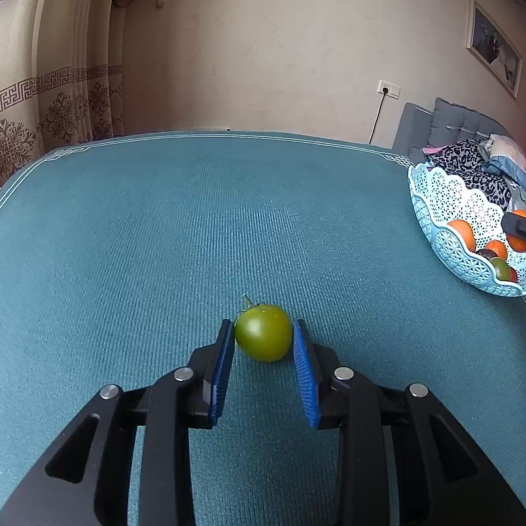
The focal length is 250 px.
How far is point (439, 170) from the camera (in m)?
0.268
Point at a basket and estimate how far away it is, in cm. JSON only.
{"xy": [441, 198], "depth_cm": 27.8}
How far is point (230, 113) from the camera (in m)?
1.162
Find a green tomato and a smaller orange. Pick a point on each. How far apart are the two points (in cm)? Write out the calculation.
Green tomato: at (263, 327), depth ≈ 11.8 cm
Smaller orange: at (459, 225), depth ≈ 18.3 cm
Offset across the image ≈ 20.1 cm
Depth offset = 18.3 - 11.8 = 6.5 cm
Total distance = √(offset across the image² + depth offset²) = √(20.1² + 6.5²) = 21.1 cm
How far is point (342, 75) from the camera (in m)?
1.074
